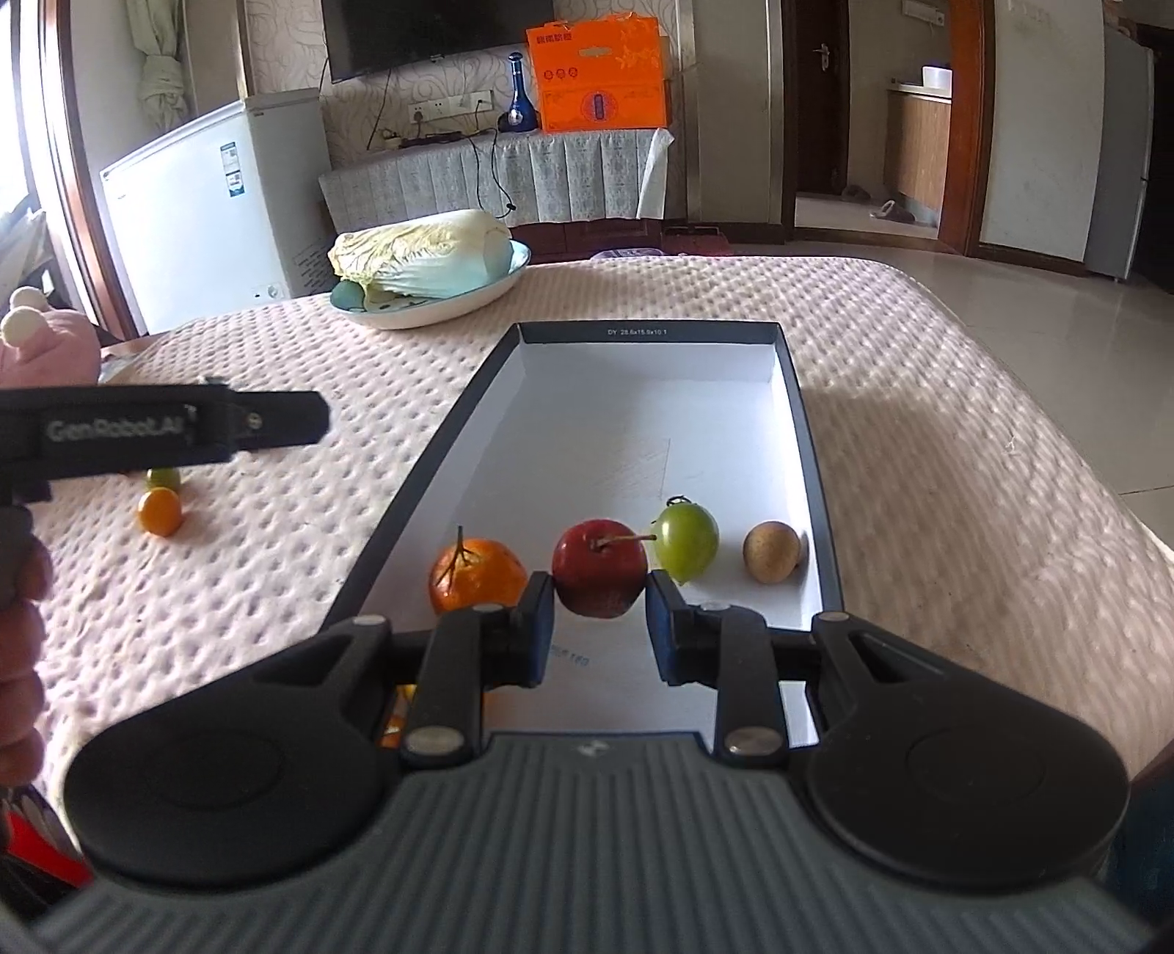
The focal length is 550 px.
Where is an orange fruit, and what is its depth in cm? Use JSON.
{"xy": [161, 511], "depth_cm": 25.6}
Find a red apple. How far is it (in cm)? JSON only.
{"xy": [601, 564], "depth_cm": 13.6}
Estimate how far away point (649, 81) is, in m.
1.35
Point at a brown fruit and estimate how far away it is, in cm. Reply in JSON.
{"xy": [772, 551], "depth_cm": 20.2}
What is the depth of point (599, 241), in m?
1.72
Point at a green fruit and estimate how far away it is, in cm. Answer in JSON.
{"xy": [687, 528], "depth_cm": 21.0}
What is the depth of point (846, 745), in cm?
5.2
